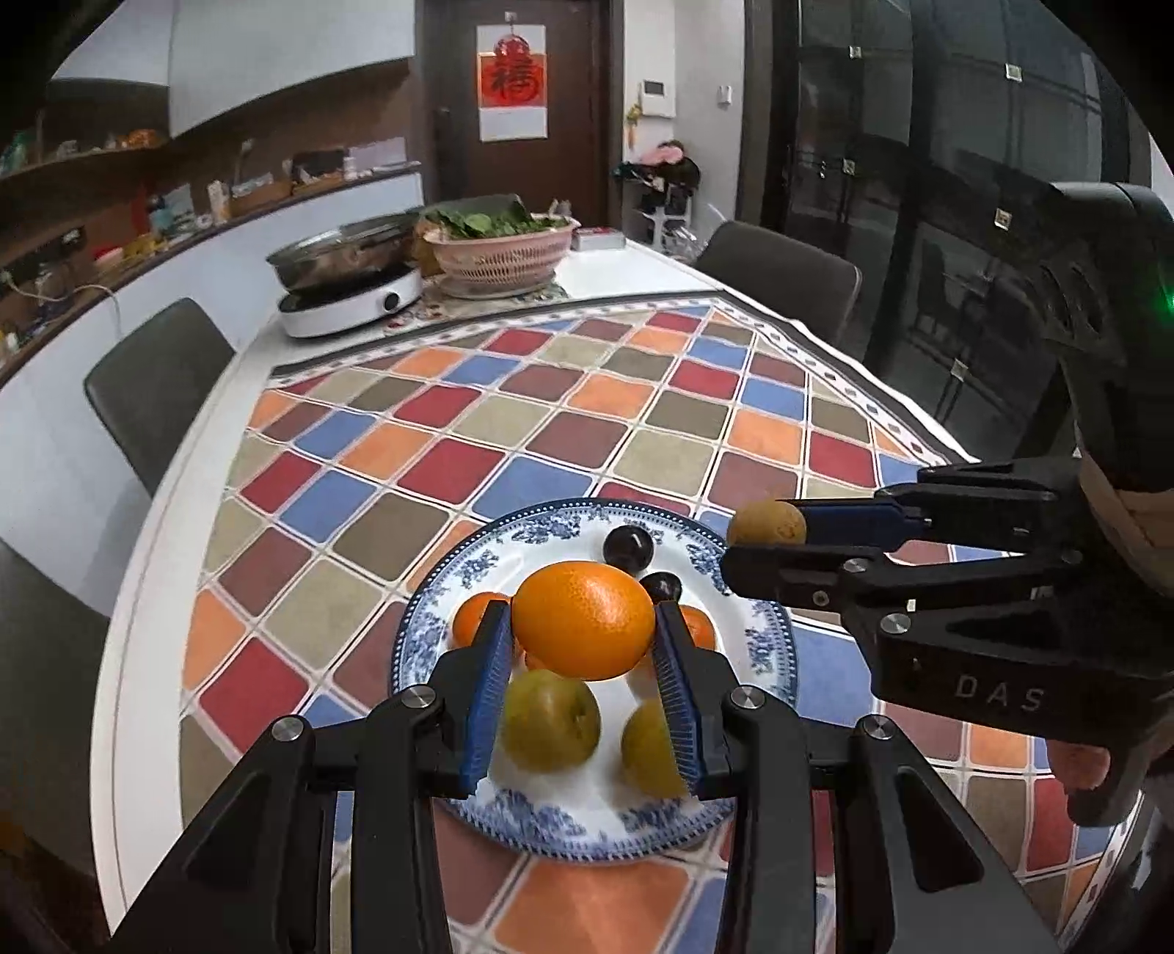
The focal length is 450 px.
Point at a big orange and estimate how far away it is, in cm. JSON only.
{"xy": [585, 617], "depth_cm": 10.1}
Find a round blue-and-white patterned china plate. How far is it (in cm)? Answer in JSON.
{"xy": [585, 813], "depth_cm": 16.8}
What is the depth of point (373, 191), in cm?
129.0
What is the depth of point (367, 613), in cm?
25.3
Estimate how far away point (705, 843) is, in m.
0.160
